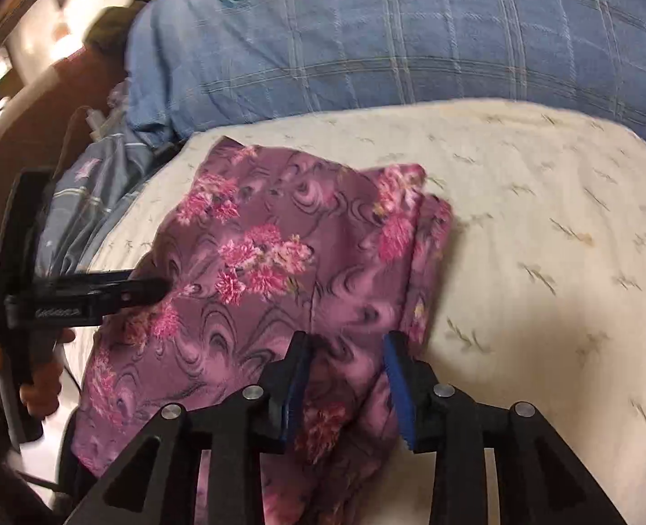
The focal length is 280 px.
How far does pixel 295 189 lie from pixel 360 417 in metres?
0.130

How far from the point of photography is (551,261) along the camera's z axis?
4.71 inches

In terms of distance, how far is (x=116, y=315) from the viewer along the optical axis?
5.74 inches

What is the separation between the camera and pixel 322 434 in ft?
0.296

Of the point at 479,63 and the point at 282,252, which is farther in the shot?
the point at 479,63

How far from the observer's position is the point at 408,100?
310mm

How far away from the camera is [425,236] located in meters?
0.134

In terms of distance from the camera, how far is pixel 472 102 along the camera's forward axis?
0.267 m

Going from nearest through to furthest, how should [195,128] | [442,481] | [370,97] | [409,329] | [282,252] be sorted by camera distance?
[442,481] < [409,329] < [282,252] < [370,97] < [195,128]

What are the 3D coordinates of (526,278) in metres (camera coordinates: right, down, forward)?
(0.110, 0.008, 0.121)

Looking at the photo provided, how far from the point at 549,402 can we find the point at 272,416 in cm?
11.6

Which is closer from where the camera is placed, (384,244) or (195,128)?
(384,244)

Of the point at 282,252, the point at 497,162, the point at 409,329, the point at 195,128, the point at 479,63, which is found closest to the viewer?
the point at 409,329

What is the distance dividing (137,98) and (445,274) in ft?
2.540

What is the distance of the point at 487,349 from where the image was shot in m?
0.109

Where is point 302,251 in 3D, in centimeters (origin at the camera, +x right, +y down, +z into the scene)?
(-1.0, -0.5, 14.1)

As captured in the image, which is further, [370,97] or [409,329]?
[370,97]

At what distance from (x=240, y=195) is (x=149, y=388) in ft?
0.446

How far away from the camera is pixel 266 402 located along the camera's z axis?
7.4 cm

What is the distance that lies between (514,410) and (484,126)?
28.2cm

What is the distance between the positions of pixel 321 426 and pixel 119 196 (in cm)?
62.7

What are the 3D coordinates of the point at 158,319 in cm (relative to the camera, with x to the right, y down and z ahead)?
(-9.9, 3.3, 14.3)

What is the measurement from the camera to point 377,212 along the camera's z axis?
0.484 feet
